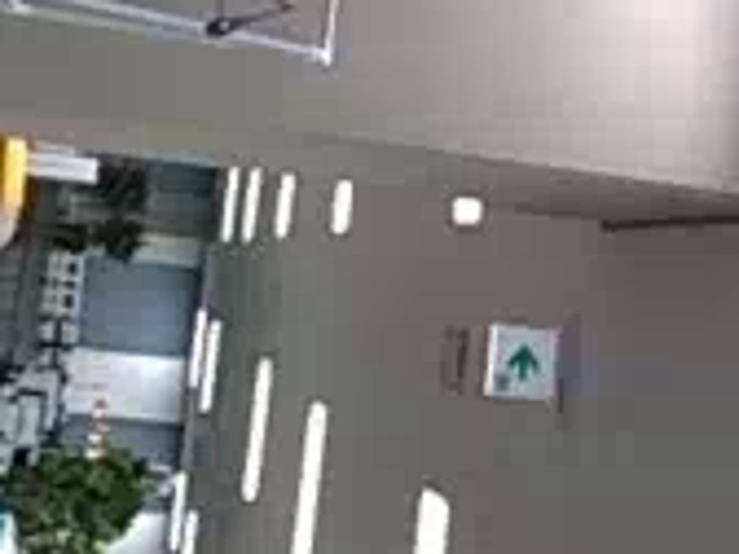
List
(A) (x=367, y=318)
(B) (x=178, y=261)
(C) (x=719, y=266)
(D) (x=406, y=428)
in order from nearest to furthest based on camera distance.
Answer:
(C) (x=719, y=266), (D) (x=406, y=428), (A) (x=367, y=318), (B) (x=178, y=261)

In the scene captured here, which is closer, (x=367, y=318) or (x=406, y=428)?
(x=406, y=428)

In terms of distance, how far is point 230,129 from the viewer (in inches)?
78.18

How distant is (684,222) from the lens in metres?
2.584

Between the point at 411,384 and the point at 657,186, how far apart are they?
2646mm

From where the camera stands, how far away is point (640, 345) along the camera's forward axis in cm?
275.9

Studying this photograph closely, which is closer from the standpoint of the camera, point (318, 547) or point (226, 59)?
point (226, 59)

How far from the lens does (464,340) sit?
4.075 m

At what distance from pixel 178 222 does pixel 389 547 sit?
4923 millimetres

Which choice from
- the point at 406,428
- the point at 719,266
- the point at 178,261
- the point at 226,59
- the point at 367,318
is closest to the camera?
the point at 226,59

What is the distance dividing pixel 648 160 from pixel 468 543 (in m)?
2.120

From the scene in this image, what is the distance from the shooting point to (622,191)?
2.280m

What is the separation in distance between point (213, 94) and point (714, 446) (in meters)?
1.468

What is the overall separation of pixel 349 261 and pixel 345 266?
3.50 inches

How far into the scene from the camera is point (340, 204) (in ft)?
21.727

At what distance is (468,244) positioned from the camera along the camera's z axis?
4.161 metres

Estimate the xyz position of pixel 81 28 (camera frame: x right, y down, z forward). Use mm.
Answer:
(-570, -490, 1816)

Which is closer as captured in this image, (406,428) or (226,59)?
(226,59)

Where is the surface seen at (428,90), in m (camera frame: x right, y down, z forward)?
(0.120, -0.395, 1.999)

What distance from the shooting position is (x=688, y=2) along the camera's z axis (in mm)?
2149

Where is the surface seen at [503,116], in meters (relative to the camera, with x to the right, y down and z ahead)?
(0.281, -0.344, 2.041)

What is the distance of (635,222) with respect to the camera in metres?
2.757

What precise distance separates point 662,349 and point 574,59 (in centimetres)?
93.8
